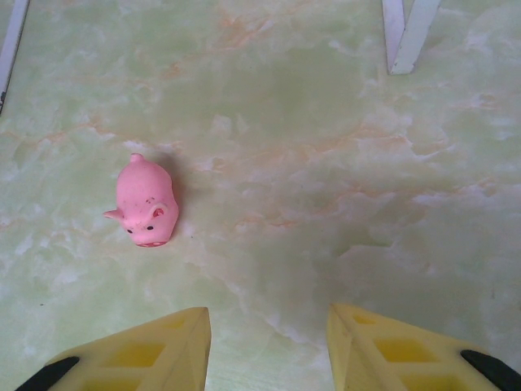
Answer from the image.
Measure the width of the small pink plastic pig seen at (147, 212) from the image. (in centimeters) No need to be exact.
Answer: 3 centimeters
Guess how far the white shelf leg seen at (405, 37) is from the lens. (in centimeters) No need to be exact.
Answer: 15 centimeters
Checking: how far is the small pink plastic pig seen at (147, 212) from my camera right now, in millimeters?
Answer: 162 millimeters
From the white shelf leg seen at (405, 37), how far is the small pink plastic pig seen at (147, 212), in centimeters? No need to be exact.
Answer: 16 centimeters
